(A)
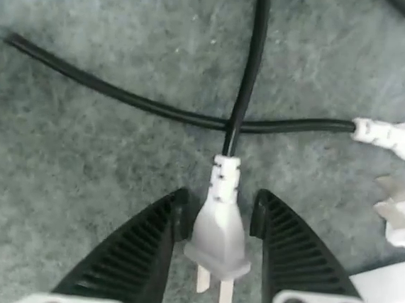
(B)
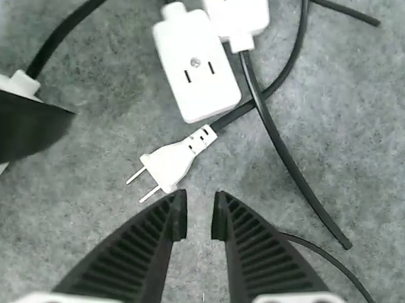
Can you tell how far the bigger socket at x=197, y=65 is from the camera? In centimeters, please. 15.6
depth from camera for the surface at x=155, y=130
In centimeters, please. 17.4
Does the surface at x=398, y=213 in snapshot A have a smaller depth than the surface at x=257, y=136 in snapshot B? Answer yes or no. yes
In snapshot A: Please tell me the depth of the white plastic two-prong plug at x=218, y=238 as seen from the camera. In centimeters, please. 10.8
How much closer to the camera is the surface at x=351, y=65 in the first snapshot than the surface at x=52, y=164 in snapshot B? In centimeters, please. 5.8
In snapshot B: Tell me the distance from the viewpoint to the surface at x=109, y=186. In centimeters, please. 17.5
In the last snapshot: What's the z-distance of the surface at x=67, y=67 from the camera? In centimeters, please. 16.8
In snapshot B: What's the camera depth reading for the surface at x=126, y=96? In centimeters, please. 17.2
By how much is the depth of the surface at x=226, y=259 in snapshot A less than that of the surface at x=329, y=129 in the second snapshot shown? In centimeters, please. 7.5
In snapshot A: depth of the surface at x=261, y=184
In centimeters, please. 12.1
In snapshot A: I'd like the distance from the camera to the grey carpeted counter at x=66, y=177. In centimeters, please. 11.3
